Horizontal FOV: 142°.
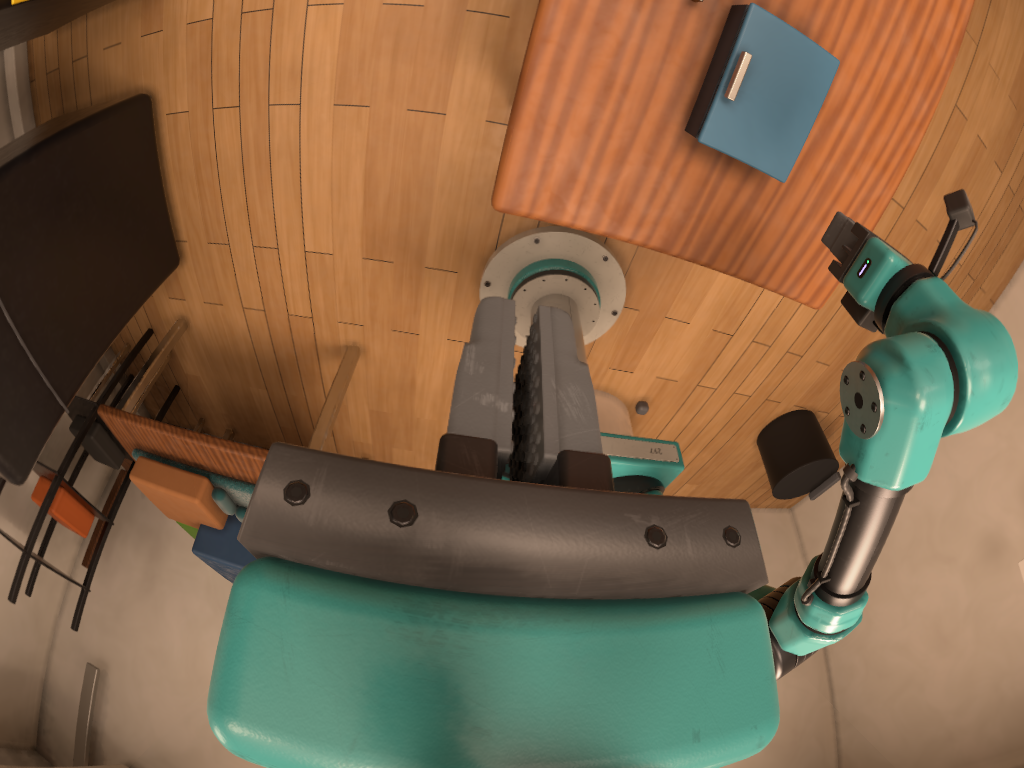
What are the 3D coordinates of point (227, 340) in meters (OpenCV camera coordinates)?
(-1.413, -0.216, 1.702)

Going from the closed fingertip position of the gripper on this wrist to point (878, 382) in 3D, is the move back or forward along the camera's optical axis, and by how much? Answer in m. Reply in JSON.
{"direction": "forward", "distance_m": 0.042}

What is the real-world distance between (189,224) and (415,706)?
6.220ft

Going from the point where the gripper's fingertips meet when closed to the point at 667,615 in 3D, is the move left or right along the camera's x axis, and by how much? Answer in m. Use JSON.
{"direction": "right", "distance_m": 0.025}

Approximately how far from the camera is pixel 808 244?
1.619ft

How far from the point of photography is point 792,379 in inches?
71.33

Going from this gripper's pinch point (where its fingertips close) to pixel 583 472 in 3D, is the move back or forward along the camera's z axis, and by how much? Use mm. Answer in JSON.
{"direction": "back", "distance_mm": 52}

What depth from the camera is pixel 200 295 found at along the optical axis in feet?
4.906

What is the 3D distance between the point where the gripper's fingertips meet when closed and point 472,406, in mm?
48

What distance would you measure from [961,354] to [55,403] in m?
1.809

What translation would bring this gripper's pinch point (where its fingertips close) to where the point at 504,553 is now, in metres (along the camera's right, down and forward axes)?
(-0.002, 0.037, -0.071)

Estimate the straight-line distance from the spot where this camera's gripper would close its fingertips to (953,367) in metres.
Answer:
0.274

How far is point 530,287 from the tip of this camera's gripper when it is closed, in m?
1.245

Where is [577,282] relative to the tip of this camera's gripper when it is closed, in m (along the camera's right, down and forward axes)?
(0.215, -0.322, 1.184)

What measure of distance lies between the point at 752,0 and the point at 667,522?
556 mm

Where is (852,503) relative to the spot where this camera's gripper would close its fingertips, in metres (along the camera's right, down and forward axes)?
(0.244, 0.097, 0.086)

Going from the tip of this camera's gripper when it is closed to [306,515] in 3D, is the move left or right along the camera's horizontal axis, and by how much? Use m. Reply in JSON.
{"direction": "left", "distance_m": 0.032}

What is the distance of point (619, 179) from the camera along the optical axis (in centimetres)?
46.0

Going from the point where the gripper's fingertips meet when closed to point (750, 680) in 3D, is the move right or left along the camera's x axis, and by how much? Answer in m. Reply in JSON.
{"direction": "right", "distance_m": 0.039}

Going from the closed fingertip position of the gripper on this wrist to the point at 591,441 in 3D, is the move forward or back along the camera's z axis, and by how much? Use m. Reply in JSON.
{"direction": "back", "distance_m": 0.045}
